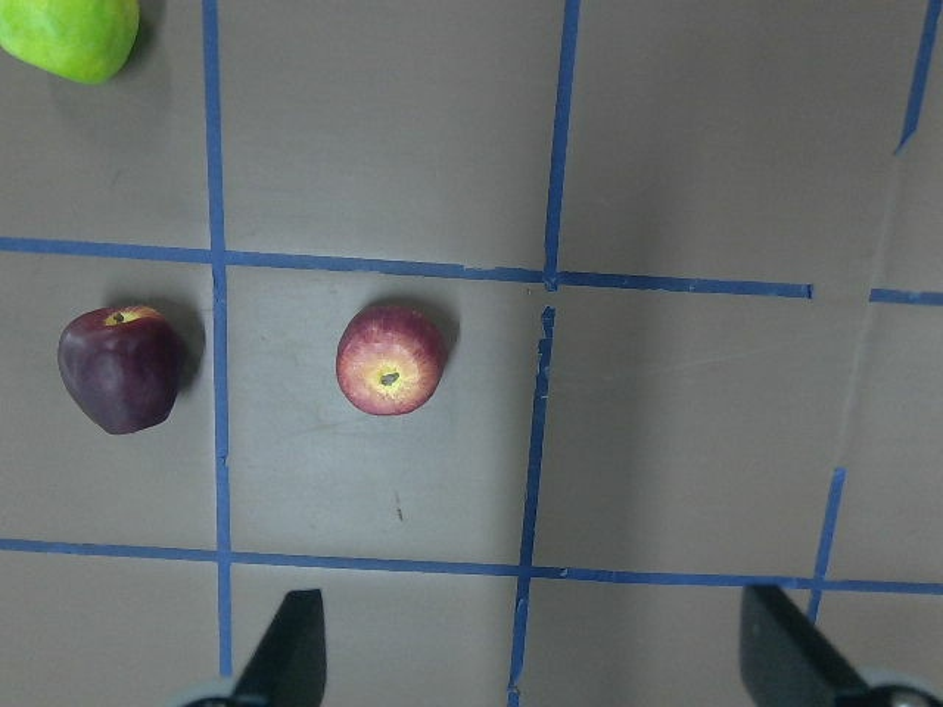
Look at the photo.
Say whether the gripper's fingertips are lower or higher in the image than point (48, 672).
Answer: Higher.
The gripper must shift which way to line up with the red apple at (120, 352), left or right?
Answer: Left.
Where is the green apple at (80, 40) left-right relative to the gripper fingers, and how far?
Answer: Left by 24.6 centimetres.
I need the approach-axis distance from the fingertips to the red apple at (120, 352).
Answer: About 28.6 centimetres.
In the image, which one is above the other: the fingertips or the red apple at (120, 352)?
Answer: The red apple at (120, 352).
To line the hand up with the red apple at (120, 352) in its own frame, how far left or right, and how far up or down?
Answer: Left by 24.5 centimetres / up by 2.7 centimetres.
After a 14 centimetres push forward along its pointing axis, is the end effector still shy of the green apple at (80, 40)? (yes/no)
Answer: Yes.
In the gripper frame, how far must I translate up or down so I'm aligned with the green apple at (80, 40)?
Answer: Up by 21.4 centimetres.
